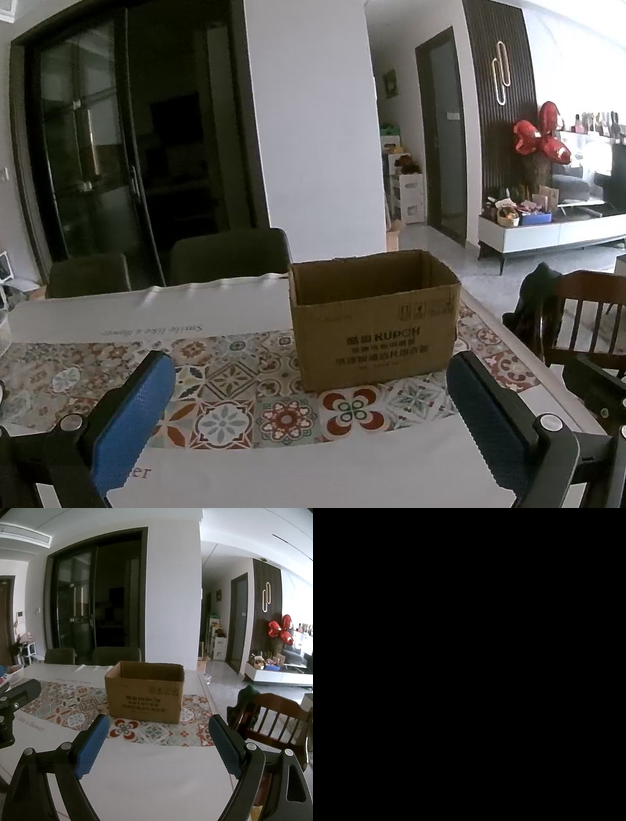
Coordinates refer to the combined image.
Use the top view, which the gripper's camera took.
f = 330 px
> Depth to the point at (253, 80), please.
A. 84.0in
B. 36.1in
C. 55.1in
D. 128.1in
C
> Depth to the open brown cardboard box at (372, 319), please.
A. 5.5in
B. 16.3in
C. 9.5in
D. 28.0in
B
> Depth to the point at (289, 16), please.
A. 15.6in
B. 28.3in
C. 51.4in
C
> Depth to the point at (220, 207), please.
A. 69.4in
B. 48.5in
A
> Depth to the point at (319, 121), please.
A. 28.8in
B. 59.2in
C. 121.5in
B
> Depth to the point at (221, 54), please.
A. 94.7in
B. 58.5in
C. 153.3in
B
